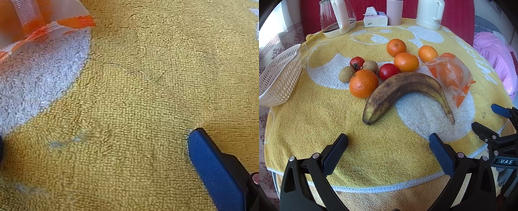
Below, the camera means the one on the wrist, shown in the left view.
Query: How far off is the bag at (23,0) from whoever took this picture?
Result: 10cm
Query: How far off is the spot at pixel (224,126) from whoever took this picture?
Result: 12cm
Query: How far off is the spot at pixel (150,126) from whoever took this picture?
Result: 12cm
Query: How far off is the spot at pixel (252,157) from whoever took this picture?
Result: 12cm
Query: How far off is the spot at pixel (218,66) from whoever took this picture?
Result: 14cm
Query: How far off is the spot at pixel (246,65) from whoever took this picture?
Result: 14cm
